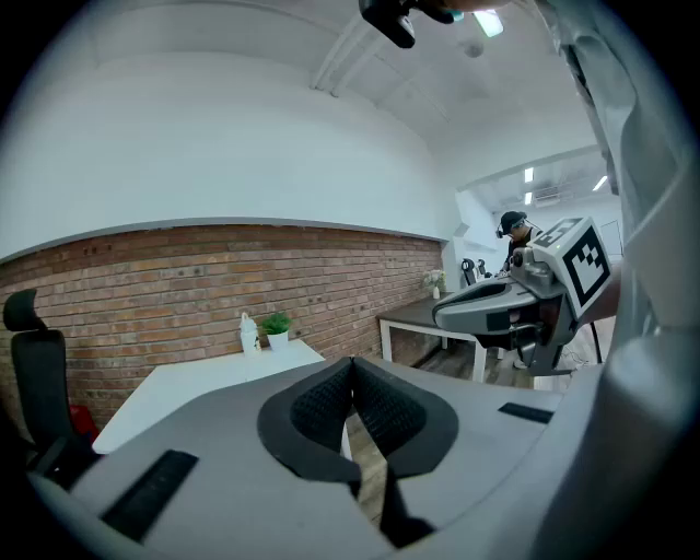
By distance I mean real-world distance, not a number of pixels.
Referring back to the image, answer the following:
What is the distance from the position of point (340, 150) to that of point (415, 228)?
3.261 ft

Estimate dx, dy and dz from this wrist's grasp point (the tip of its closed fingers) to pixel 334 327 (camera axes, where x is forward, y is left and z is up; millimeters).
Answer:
(994, 113, -287)

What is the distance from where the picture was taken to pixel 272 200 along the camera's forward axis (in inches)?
31.48

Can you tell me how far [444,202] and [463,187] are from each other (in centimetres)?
38.2

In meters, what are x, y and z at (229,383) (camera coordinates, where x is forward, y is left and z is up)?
(0.469, 0.445, -0.390)

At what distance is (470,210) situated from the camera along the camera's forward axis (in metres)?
3.27

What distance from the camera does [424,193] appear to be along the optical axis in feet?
5.90

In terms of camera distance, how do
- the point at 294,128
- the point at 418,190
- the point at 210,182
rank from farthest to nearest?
the point at 418,190 → the point at 294,128 → the point at 210,182

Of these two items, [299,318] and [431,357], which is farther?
[431,357]

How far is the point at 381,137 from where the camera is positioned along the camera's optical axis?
4.759 ft

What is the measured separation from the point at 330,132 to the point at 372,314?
1525 mm

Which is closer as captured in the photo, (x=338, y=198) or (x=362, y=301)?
(x=338, y=198)

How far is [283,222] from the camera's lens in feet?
2.91

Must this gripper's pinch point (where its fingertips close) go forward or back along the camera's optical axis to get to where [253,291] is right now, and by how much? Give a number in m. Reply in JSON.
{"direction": "forward", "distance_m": 0.726}

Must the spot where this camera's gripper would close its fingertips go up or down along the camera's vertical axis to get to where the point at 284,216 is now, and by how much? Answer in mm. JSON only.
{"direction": "up", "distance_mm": 394}

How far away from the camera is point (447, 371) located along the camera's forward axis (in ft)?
4.77

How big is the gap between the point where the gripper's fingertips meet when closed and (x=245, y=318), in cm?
80.5

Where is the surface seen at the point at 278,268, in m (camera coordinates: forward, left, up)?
(0.928, 0.420, 0.058)

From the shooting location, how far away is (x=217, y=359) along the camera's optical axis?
0.67 meters

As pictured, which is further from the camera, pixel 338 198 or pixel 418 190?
pixel 418 190

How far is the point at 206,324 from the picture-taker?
67.5cm

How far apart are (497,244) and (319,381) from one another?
7.92m

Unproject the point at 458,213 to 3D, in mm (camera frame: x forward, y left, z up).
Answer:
(1928, -1493, 882)

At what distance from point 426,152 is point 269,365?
10.514 feet

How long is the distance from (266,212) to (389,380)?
0.93 metres

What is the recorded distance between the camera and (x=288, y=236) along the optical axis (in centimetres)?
97.8

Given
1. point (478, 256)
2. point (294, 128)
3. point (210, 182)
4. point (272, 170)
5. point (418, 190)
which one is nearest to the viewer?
point (210, 182)
